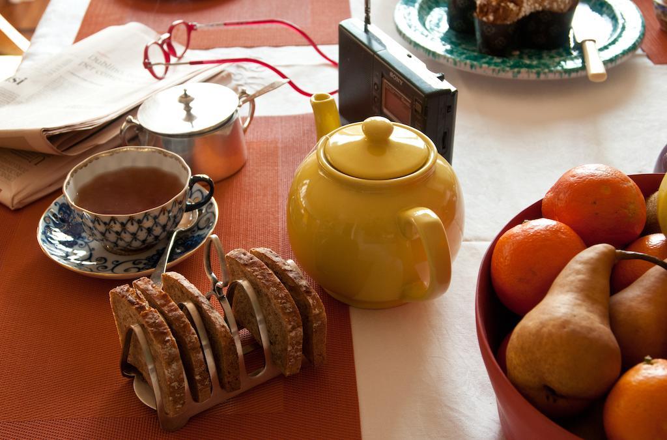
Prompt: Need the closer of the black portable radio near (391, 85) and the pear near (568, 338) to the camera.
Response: The pear

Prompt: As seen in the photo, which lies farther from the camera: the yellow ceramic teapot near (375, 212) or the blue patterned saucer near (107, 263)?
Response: The blue patterned saucer

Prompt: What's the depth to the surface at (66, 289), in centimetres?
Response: 77.5cm

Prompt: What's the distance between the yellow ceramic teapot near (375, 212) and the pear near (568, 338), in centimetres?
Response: 17.8cm

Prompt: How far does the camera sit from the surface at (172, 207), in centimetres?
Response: 77.5cm

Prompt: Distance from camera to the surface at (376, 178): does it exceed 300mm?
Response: Yes

